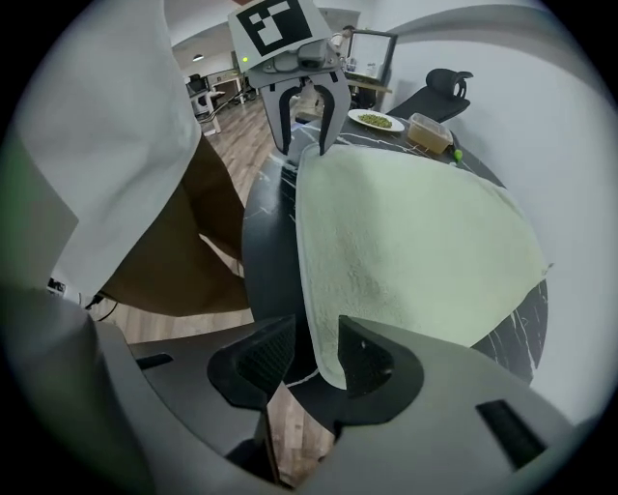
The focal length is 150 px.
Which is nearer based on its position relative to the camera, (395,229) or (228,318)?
(395,229)

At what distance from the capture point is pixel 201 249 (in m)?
0.213

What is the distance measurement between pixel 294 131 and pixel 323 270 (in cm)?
29.3

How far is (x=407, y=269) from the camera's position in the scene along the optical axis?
131 mm

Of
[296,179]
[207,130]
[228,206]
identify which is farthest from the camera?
[207,130]

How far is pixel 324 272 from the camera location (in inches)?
5.09

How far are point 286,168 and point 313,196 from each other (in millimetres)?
74

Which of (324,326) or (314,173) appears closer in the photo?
(324,326)

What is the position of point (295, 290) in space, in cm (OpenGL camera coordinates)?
(-1.6, -3.8, -12.4)

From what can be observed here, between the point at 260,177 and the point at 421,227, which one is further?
the point at 260,177

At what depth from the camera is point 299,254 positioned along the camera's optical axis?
136 millimetres

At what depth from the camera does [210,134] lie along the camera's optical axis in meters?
1.719

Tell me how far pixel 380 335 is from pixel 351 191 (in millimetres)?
157

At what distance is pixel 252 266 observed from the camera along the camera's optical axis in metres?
0.133

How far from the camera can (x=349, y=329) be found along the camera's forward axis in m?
0.084

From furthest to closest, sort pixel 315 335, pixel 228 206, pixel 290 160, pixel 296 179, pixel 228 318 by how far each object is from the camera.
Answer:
1. pixel 228 318
2. pixel 228 206
3. pixel 290 160
4. pixel 296 179
5. pixel 315 335

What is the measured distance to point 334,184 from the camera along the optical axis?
0.178 m

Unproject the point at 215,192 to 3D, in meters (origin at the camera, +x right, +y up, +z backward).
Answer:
(-0.212, 0.115, -0.268)

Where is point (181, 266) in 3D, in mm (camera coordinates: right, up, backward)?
(-185, -27, -160)

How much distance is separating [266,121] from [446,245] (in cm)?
278.9

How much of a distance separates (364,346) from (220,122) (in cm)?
355.3

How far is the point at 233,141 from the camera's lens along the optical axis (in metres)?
1.549

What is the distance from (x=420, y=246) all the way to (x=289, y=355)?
16.6 centimetres
